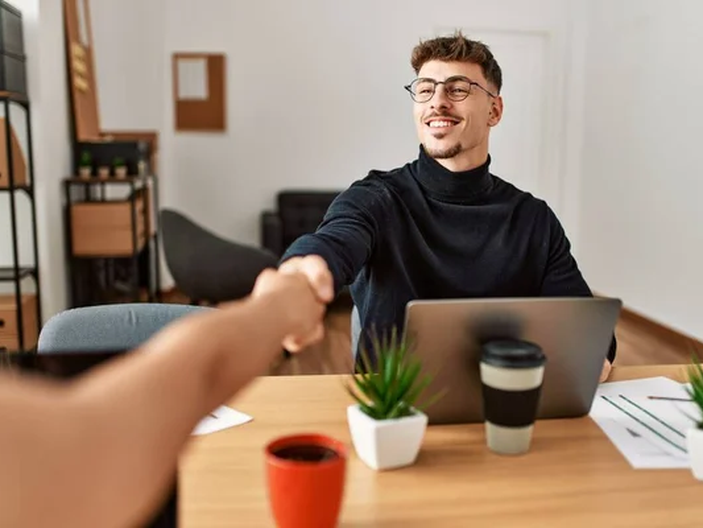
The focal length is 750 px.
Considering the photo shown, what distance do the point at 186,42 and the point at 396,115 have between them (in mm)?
1846

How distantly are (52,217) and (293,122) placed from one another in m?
2.91

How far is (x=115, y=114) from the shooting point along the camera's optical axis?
18.0ft

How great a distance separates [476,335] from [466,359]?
0.15 ft

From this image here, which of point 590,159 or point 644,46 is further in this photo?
point 590,159

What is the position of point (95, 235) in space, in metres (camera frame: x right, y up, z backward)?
(-1.39, 0.15, -4.10)

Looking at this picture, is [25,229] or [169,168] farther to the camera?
[169,168]

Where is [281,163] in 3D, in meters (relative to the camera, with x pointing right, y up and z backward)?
(-0.60, 0.87, -6.46)

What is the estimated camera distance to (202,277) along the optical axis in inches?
177

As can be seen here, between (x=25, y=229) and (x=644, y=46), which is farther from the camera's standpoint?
(x=644, y=46)

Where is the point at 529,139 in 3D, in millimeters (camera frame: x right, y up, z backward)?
(1584, 1108, -6652)

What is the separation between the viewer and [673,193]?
4.79 meters

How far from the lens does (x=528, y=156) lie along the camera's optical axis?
669cm

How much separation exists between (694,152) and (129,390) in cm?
469

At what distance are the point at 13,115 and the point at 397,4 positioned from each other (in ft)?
11.8

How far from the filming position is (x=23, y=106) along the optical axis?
3.73 meters

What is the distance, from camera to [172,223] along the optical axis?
182 inches

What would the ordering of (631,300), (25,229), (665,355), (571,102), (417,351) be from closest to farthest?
(417,351) → (25,229) → (665,355) → (631,300) → (571,102)

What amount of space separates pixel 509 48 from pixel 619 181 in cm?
167

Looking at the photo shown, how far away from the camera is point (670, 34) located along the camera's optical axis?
4.82 metres

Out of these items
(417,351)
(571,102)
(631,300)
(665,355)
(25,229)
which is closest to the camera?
(417,351)

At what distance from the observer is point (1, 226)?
3826 millimetres

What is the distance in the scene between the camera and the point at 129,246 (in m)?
4.12
